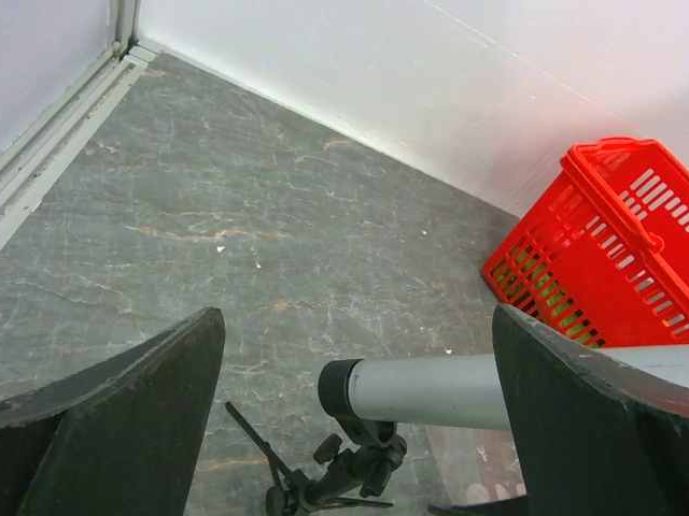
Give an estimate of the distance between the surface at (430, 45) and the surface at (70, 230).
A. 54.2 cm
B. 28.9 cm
A

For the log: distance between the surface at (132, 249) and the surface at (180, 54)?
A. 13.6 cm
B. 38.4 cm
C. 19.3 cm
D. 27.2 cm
B

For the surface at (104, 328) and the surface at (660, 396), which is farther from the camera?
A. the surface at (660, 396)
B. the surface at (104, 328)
B

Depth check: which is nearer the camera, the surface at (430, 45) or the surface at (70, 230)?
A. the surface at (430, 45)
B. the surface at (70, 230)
B

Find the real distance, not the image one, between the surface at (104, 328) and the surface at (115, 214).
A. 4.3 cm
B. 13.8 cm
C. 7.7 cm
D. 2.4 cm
B

